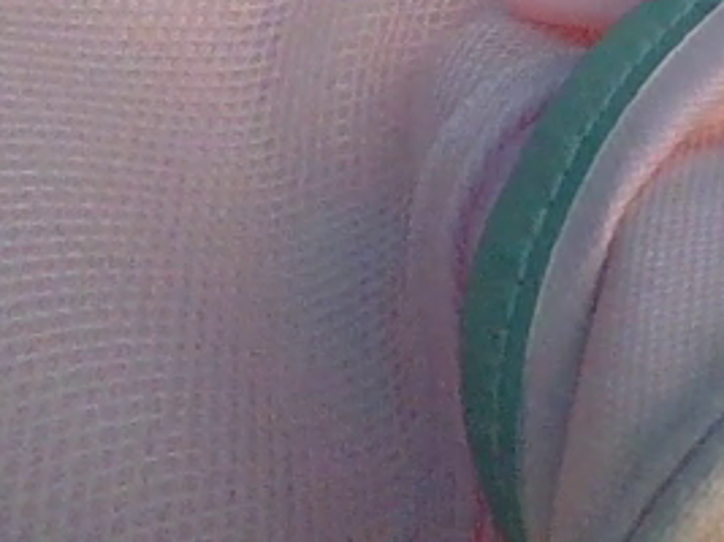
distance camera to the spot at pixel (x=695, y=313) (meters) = 0.081
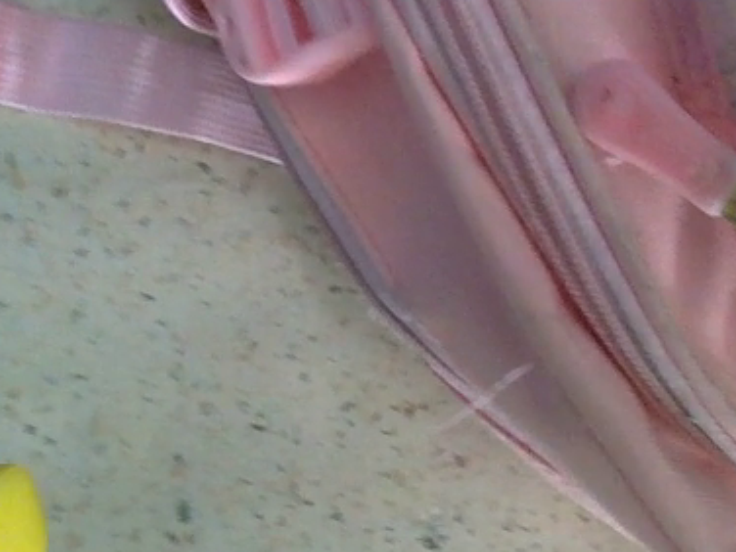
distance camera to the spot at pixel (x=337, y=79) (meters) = 0.151
